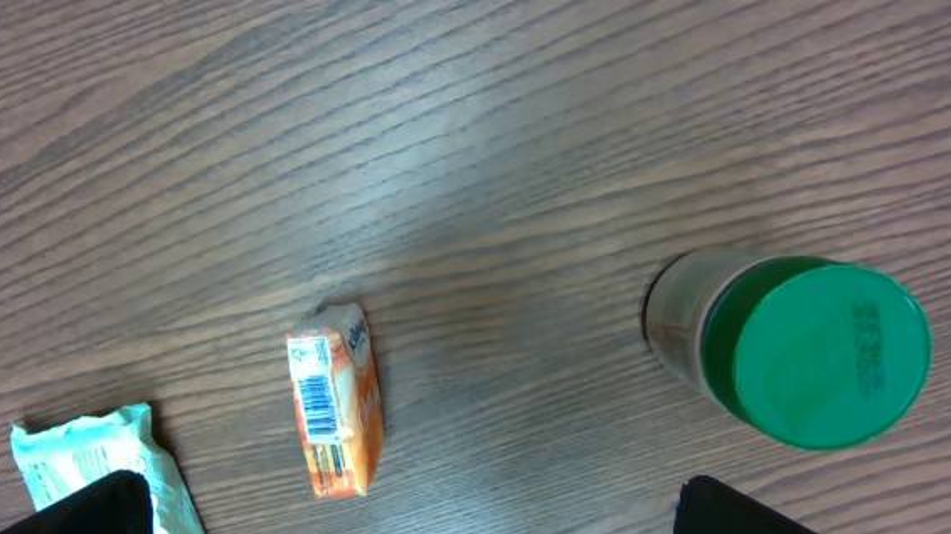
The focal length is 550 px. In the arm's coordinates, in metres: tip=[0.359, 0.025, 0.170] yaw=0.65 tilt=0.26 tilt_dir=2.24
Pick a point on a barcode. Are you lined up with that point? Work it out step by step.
Barcode: pixel (315, 389)
Spot straight below the gripper: (422, 311)
Gap right in the picture ≈ -0.043 m
Gap up in the picture ≈ -0.023 m
Picture right, in the arm's axes = (cos(yaw), sin(yaw)) = (cos(0.65), sin(0.65)) = (0.796, 0.605)
Picture up, in the arm's axes = (-sin(yaw), cos(yaw)) = (-0.605, 0.796)
Move = gap right · picture right + gap up · picture up = -0.043 · (0.796, 0.605) + (-0.023) · (-0.605, 0.796) = (-0.020, -0.044) m
Goal = tip + move = (0.359, 0.025) + (-0.020, -0.044) = (0.339, -0.019) m
Distance to move = √((-0.020)² + (-0.044)²) = 0.048 m
Lined up (within 0.02 m)? 0.048 ≥ 0.02, so no
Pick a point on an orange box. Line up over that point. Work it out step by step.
Orange box: pixel (330, 356)
Spot straight below the gripper: (422, 311)
Gap right in the picture ≈ -0.036 m
Gap up in the picture ≈ -0.008 m
Picture right, in the arm's axes = (cos(yaw), sin(yaw)) = (cos(0.65), sin(0.65)) = (0.796, 0.605)
Picture up, in the arm's axes = (-sin(yaw), cos(yaw)) = (-0.605, 0.796)
Move = gap right · picture right + gap up · picture up = -0.036 · (0.796, 0.605) + (-0.008) · (-0.605, 0.796) = (-0.024, -0.028) m
Goal = tip + move = (0.359, 0.025) + (-0.024, -0.028) = (0.335, -0.003) m
Distance to move = √((-0.024)² + (-0.028)²) = 0.037 m
Already lined up (within 0.02 m)? 0.037 ≥ 0.02, so no
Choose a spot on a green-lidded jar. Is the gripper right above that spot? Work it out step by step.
Green-lidded jar: pixel (795, 334)
Spot straight below the gripper: (422, 311)
Gap right in the picture ≈ 0.126 m
Gap up in the picture ≈ 0.010 m (measured parallel to the ground, though from here the point appears below the landing spot)
Picture right, in the arm's axes = (cos(yaw), sin(yaw)) = (cos(0.65), sin(0.65)) = (0.796, 0.605)
Picture up, in the arm's axes = (-sin(yaw), cos(yaw)) = (-0.605, 0.796)
Move = gap right · picture right + gap up · picture up = 0.126 · (0.796, 0.605) + 0.010 · (-0.605, 0.796) = (0.094, 0.084) m
Goal = tip + move = (0.359, 0.025) + (0.094, 0.084) = (0.453, 0.109) m
Distance to move = √(0.094² + 0.084²) = 0.126 m
Lined up (within 0.02 m)? 0.126 ≥ 0.02, so no
